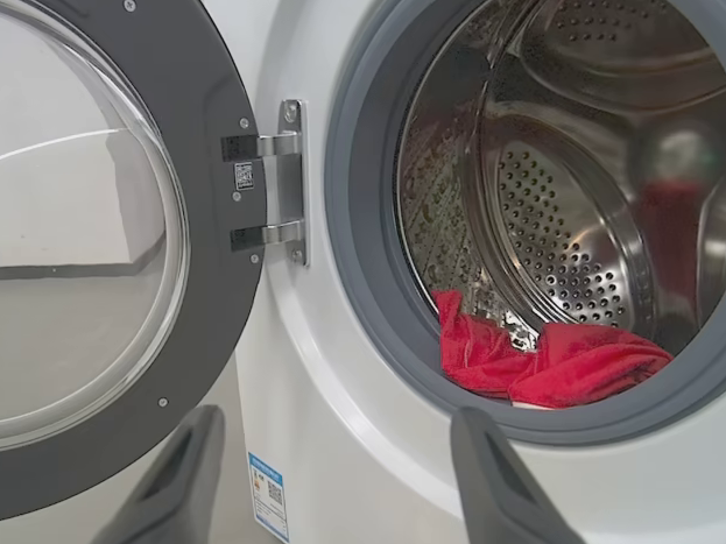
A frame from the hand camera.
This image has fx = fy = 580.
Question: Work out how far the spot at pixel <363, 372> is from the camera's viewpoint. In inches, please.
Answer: Roughly 20.2 inches.

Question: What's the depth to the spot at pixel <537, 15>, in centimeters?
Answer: Roughly 71.1 centimeters.

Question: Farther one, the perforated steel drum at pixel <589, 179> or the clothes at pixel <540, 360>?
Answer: The perforated steel drum.

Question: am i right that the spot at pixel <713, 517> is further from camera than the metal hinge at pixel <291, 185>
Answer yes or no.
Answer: No.

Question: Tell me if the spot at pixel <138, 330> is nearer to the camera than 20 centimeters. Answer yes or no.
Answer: No.

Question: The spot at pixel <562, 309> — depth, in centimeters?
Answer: Roughly 77.5 centimeters.

